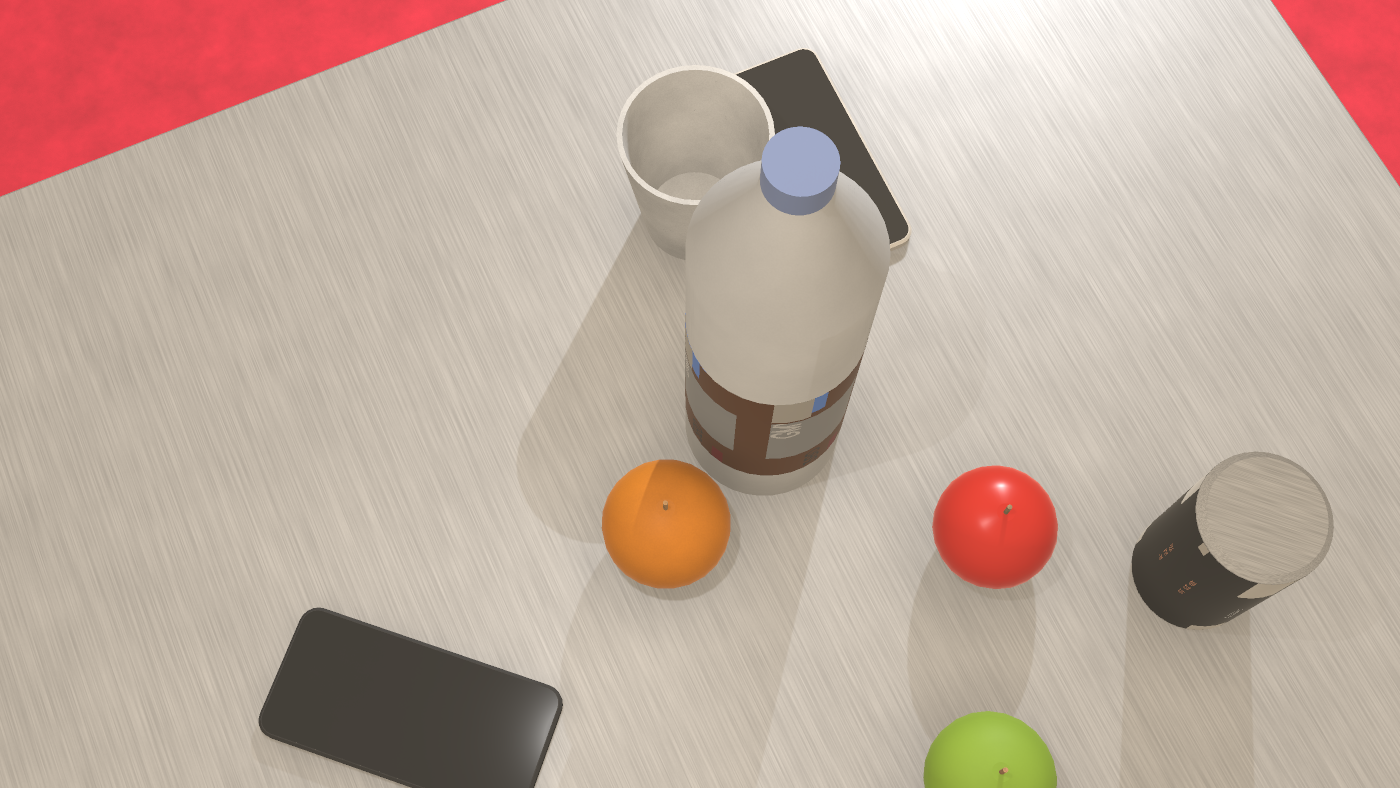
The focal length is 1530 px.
Query: What's the distance from my viewpoint to the cup at pixel (687,143)? Round it. Reply in plain English.
Result: Roughly 90 centimetres.
Query: distance camera the bottle at pixel (778,312)
Round it. Reply in plain English.
Result: Around 63 centimetres.
Query: Along the viewing direction, how far away is the can at pixel (1232,541)? Round it. Reply in plain English.
Result: Maybe 73 centimetres.
Query: Depth reading at the surface at (27,551)? Round it. Reply in plain English.
Result: The surface at (27,551) sits about 85 centimetres away.
